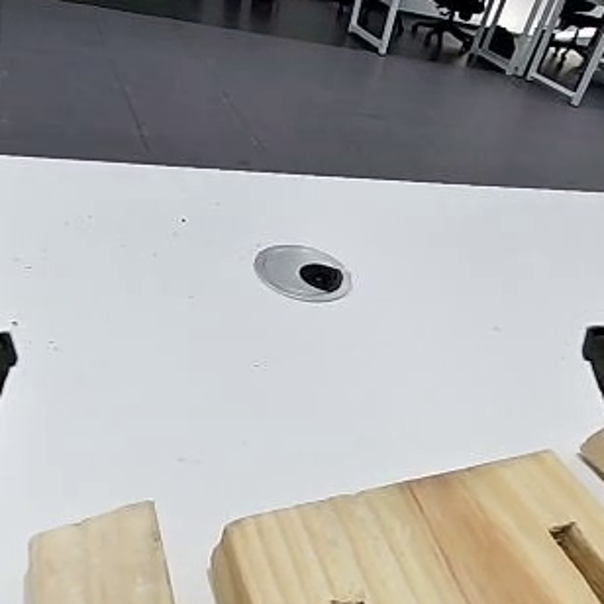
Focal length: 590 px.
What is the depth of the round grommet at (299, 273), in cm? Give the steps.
True size ≈ 5.8 cm
Edges: (257, 273), (348, 273)
Size in the image = 348 - 257 = 91 px
Distance from the camera = focal length · true size / size in the image = 590 · 5.8 / 91 = 37.6 cm
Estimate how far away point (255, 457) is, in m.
0.239
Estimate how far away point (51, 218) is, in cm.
34.5
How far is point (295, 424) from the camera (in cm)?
26.0
